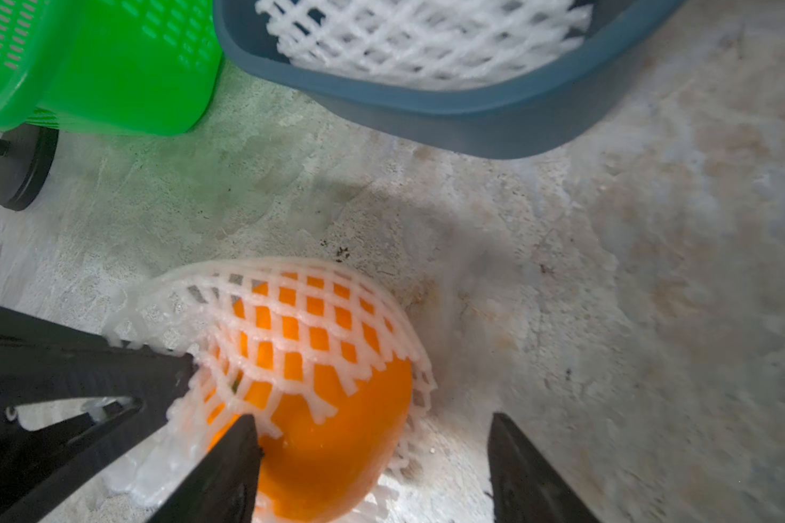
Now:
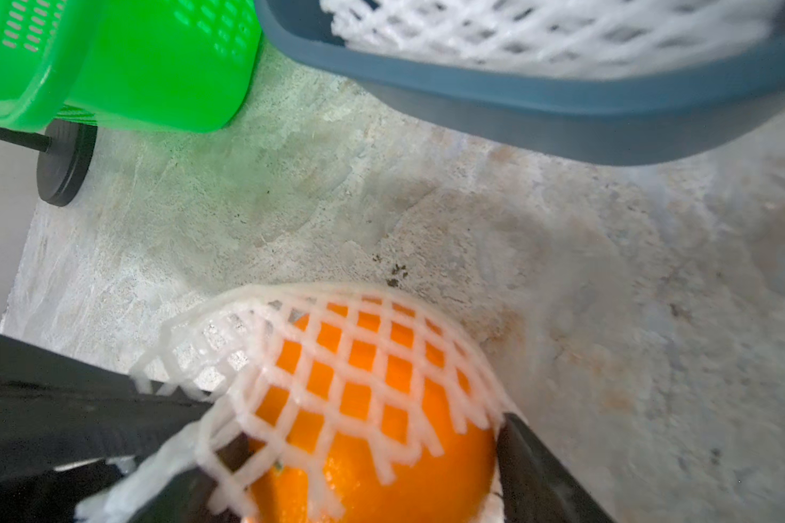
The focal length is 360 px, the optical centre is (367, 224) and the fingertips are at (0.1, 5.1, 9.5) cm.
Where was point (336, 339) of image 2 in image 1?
[293, 298]
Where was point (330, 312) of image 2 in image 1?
[284, 277]
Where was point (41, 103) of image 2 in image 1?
[16, 105]
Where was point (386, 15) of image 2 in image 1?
[314, 40]
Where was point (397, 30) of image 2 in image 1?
[324, 52]
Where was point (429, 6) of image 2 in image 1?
[344, 35]
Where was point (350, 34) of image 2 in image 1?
[291, 53]
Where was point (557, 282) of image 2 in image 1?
[463, 253]
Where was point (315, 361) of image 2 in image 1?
[282, 316]
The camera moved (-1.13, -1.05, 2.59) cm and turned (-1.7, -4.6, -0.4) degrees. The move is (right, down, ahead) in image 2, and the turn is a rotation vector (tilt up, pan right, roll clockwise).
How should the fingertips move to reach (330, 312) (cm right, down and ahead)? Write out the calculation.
Same point in image 1: (284, 277)
Lens distortion: small
Without the rotation = (284, 277) rotated by (1.7, 4.6, 0.4) degrees = (314, 265)
Disparity in y = 265 - 312 = -47 px
Pixels from centre = 265 - 224 = 41 px
Depth = (focal length * move down - pixels from centre * move ahead) / disparity = (360 * (-1.05) - 41 * 2.59) / (-47) = (-378 - 106.19) / (-47) = -484.19 / (-47) = 10.3 cm
Right of the camera ~ -1.1 cm
Down from the camera ~ 2.3 cm
Offset = (right, down, depth) - fingertips = (-1.1, 2.3, 10.3) - (0.1, 5.1, 9.5) = (-1.2, -2.8, 0.8) cm
If I closed now, would that point be between the fingertips? no
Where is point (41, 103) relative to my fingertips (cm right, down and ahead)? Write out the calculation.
Same point in image 1: (16, 105)
Lens distortion: small
Without the rotation = (16, 105) rotated by (1.7, 4.6, 0.4) degrees = (66, 100)
Disparity in x = 66 - 41 = 25 px
Pixels from centre = 66 - 367 = -301 px
Depth = (focal length * move right - pixels from centre * move ahead) / disparity = (360 * (-1.13) - (-301) * 2.59) / 25 = (-406.8 - (-779.59)) / 25 = 372.79 / 25 = 14.9 cm
Right of the camera ~ -13.5 cm
Down from the camera ~ -4.7 cm
Offset = (right, down, depth) - fingertips = (-13.5, -4.7, 14.9) - (0.1, 5.1, 9.5) = (-13.6, -9.8, 5.4) cm
If I closed now, would that point be between the fingertips? no
